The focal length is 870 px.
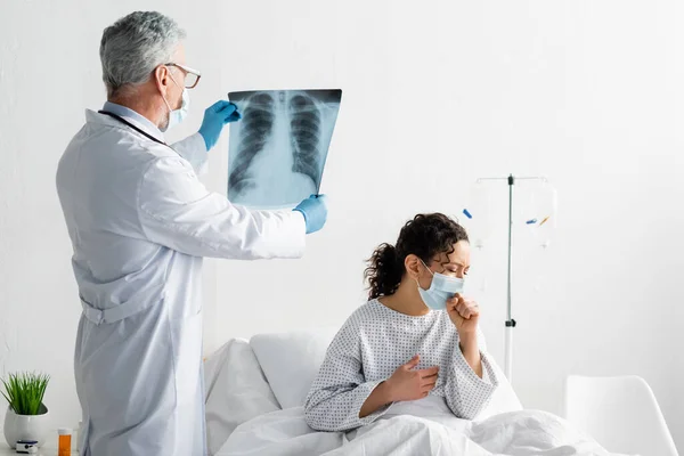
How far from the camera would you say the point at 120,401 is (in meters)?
1.65

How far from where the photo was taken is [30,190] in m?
2.71

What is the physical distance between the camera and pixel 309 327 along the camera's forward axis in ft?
9.77

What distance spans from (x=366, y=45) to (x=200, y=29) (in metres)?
0.56

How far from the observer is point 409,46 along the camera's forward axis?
3010 millimetres

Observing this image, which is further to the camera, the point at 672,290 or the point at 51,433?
the point at 672,290

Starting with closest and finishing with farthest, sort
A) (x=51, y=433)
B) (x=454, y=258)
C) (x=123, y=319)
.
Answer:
(x=123, y=319) < (x=454, y=258) < (x=51, y=433)

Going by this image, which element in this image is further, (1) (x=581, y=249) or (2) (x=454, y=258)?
(1) (x=581, y=249)

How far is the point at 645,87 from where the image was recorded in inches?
124

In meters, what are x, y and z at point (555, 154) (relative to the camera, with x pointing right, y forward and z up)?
(0.76, 3.11, 0.26)

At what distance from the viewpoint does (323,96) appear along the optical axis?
104 inches

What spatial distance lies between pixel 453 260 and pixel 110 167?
0.88 meters

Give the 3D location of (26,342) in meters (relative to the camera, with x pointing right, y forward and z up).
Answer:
(-0.98, 2.71, -0.36)

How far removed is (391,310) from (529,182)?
3.69ft

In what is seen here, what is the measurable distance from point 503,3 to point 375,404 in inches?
65.9

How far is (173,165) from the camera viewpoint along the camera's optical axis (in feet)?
5.31

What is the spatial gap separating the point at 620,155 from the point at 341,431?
65.5 inches

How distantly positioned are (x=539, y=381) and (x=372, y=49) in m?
1.33

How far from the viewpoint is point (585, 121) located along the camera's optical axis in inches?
123

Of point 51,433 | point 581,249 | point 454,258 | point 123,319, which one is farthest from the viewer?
point 581,249

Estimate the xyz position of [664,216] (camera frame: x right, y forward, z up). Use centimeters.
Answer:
(118, 318, 4)

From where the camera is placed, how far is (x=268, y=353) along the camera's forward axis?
2.57 metres

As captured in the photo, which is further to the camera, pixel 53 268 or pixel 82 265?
pixel 53 268
